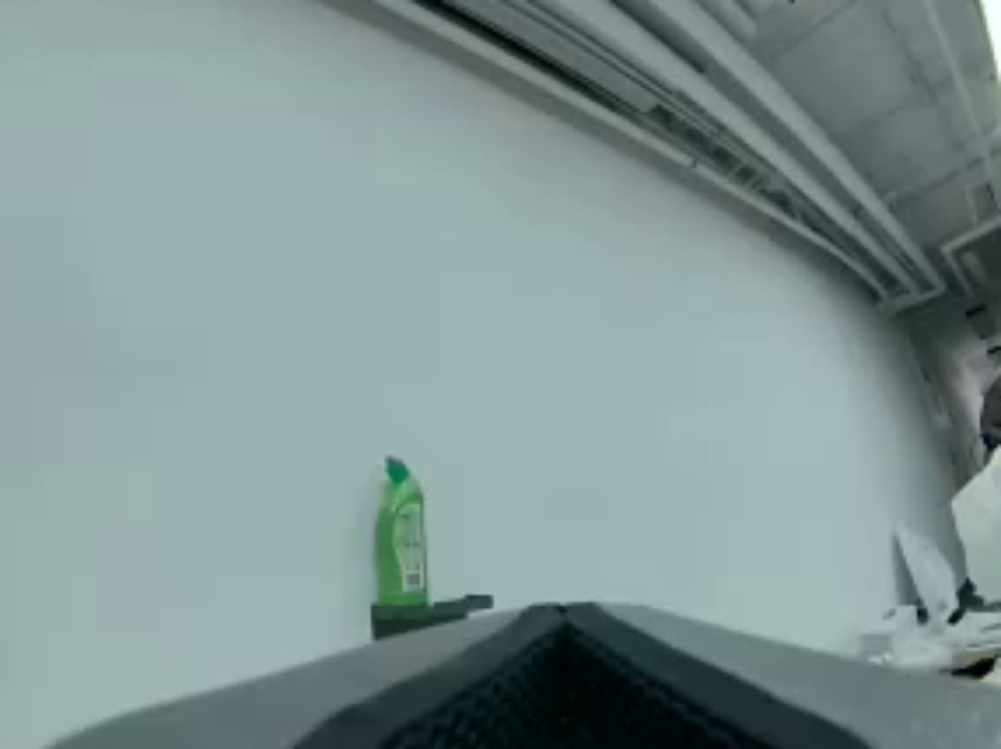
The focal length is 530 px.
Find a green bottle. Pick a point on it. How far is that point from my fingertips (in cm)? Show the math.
Where the fingertips would meet: pixel (590, 587), depth ≈ 11.0 cm
Green bottle: pixel (400, 551), depth ≈ 77.7 cm
Forward = object depth − fingertip depth = 77.7 − 11.0 = 66.7 cm
Right of the fingertips ≈ -24.8 cm
Down from the fingertips ≈ 27.0 cm
Distance = √(forward² + right² + down²) = √(66.7² + (-24.8)² + 27.0²) = 76.1 cm
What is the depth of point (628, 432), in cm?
130.1
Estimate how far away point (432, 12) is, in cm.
126.9
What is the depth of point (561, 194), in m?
1.499
